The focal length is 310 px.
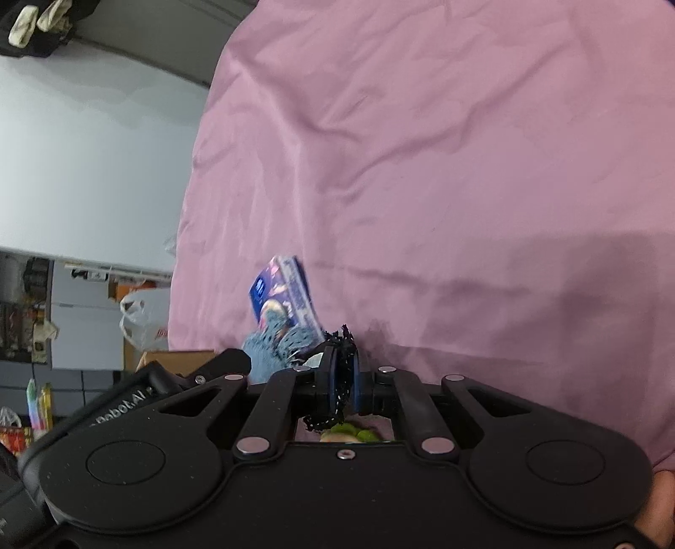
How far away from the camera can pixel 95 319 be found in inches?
67.64

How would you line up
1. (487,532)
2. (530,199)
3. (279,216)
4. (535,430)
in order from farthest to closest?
(279,216), (530,199), (535,430), (487,532)

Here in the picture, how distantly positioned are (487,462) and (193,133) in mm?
1518

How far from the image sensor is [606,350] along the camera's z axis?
94 millimetres

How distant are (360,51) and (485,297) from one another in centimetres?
20.4

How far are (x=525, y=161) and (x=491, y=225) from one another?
0.120 feet

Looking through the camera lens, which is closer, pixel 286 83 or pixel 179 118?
pixel 286 83

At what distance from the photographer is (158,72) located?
989 millimetres

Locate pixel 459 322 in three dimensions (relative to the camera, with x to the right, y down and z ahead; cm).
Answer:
(5.3, 2.0, 14.3)

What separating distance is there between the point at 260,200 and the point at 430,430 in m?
0.244

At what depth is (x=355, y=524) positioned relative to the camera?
38 mm

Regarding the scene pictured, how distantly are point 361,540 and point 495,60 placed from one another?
0.207 metres

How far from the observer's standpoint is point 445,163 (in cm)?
15.4

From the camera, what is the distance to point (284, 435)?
0.205ft

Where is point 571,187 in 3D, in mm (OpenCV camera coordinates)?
(99, -41, 109)

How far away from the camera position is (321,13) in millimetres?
231

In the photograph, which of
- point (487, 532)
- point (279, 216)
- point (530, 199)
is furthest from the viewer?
point (279, 216)

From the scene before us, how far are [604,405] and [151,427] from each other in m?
0.157

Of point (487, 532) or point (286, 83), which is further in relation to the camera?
point (286, 83)

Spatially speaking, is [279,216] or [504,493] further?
[279,216]

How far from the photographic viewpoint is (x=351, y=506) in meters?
0.042

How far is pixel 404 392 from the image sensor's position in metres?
0.084

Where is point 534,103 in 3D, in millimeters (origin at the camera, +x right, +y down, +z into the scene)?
(94, -88, 120)
